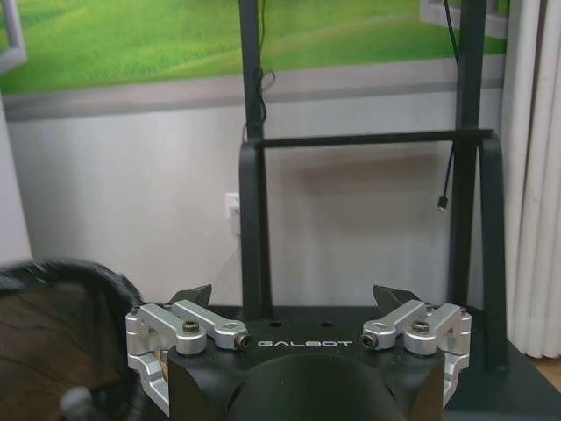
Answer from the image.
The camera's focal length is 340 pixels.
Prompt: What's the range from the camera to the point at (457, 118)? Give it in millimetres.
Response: Its depth is about 840 millimetres.

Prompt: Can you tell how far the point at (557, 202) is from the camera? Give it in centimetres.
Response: Looks like 78.6 centimetres.

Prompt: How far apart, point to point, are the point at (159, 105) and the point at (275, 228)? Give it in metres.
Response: It comes to 0.512 metres.

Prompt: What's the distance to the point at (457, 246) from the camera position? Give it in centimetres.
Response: I'd say 87.7 centimetres.

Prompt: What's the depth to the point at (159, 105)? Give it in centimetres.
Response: The depth is 103.3 centimetres.

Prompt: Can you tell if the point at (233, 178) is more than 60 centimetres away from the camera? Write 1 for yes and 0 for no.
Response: 1

